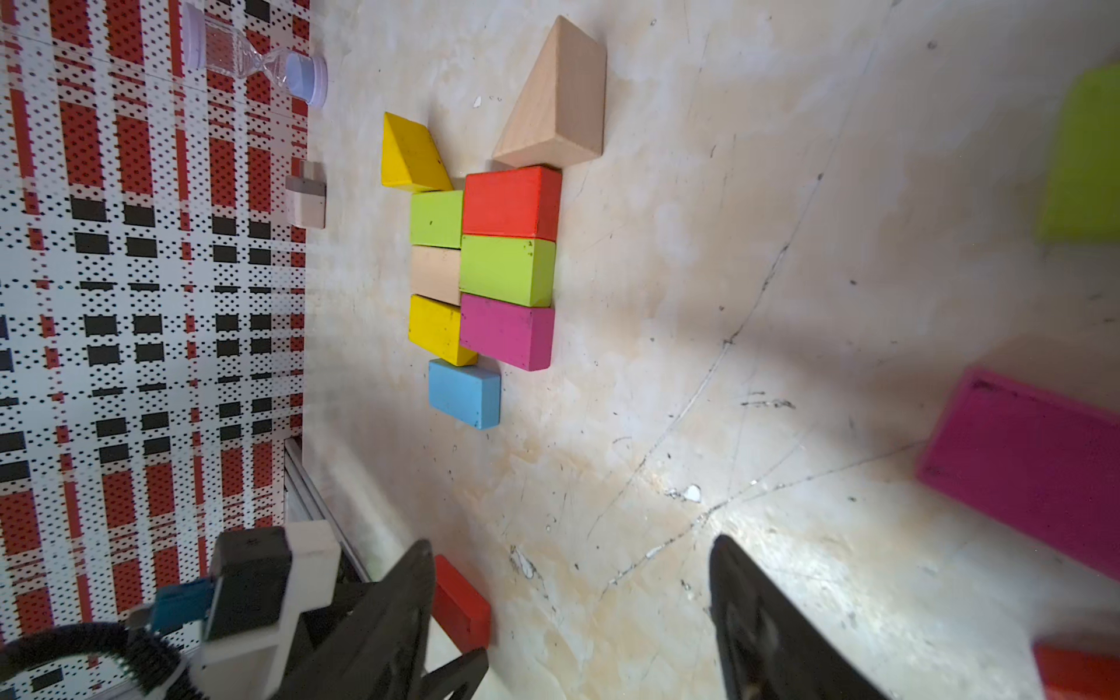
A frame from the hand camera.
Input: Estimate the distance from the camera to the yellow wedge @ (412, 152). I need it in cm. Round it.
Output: 24
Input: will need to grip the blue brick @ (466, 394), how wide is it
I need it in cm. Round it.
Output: 3
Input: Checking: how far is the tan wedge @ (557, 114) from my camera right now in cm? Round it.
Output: 15
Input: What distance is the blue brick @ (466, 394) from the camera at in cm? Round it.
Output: 23
